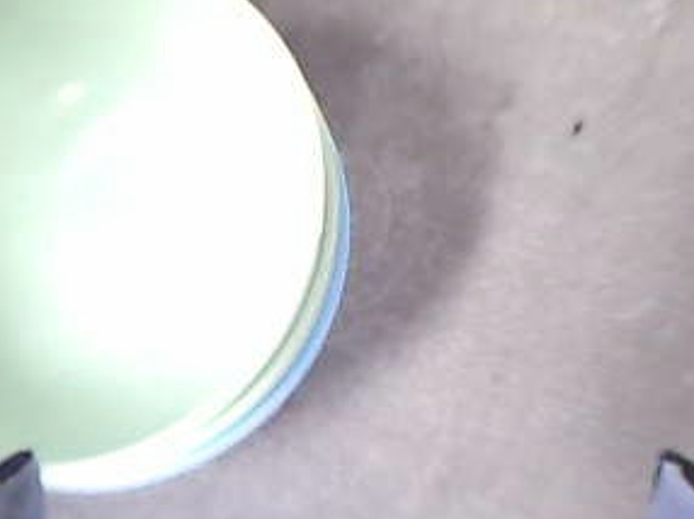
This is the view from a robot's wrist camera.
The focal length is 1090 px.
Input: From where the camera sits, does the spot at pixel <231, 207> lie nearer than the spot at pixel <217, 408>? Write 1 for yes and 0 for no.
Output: 0
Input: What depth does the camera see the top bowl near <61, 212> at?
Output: The top bowl near <61, 212> sits about 14 inches away.
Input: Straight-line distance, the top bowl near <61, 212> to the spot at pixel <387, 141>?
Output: Approximately 4 inches.
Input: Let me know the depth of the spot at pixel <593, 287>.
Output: Estimated at 13 inches.
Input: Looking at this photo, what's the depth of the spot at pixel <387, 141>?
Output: I'd say 14 inches.
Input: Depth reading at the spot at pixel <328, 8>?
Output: That's 14 inches.
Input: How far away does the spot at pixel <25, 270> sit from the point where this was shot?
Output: Estimated at 13 inches.
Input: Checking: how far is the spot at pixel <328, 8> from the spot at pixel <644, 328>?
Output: Somewhere around 6 inches.
